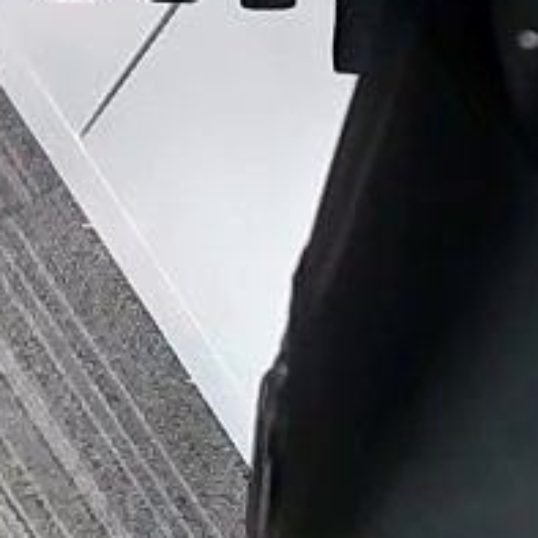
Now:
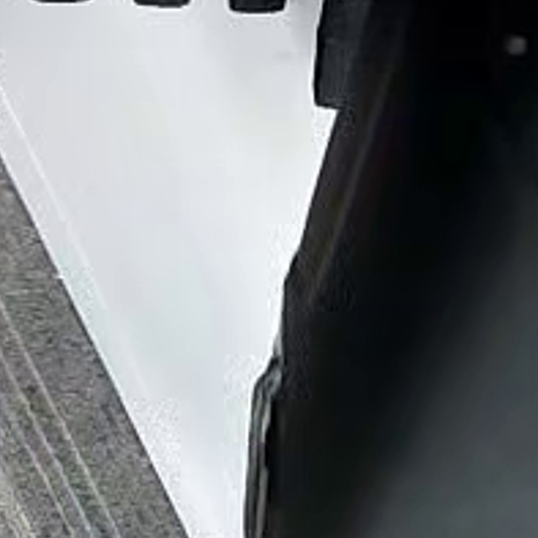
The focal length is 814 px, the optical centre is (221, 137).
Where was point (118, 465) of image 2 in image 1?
out of view
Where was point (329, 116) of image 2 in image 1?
out of view
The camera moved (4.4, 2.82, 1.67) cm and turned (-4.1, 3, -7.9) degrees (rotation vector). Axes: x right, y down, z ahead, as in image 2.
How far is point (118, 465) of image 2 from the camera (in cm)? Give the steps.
Same point in image 1: out of view, so can't triangulate
Depth ≈ 60.0 cm
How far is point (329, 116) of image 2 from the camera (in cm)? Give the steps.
Same point in image 1: out of view, so can't triangulate
Depth ≈ 20.1 cm
